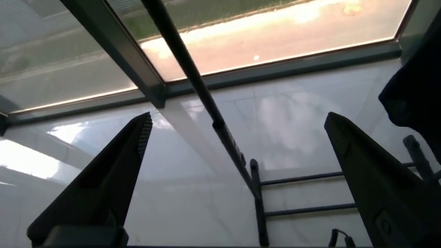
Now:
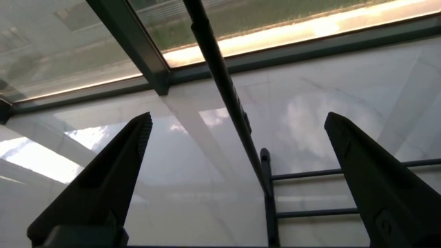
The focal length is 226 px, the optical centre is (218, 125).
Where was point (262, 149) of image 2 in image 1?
[251, 160]
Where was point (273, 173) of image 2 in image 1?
[261, 180]
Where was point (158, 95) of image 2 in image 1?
[155, 108]
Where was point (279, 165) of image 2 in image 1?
[266, 173]
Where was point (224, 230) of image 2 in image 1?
[229, 227]
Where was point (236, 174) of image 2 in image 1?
[233, 182]
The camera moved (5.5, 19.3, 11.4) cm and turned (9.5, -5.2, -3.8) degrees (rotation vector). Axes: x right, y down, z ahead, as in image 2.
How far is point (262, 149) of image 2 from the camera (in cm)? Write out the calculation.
In image 1: (251, 160)
Lens distortion: small
With the camera's turn undone = (251, 160) rotated by (-9.5, 5.2, 3.8) degrees = (270, 204)
Disparity in y = 204 - 149 = 55 px
Pixels from centre = 204 - 125 = 79 px
Depth = (focal length * move down - pixels from centre * move ahead) / disparity = (226 * 19.3 - 79 * 11.4) / 55 = (4361.8 - 900.6) / 55 = 3461.2 / 55 = 62.9 cm
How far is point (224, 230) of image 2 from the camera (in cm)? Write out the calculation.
In image 1: (229, 227)
Lens distortion: small
With the camera's turn undone = (229, 227) rotated by (-9.5, 5.2, 3.8) degrees = (243, 279)
Disparity in y = 279 - 230 = 49 px
Pixels from centre = 279 - 125 = 154 px
Depth = (focal length * move down - pixels from centre * move ahead) / disparity = (226 * 19.3 - 154 * 11.4) / 49 = (4361.8 - 1755.6) / 49 = 2606.2 / 49 = 53.2 cm
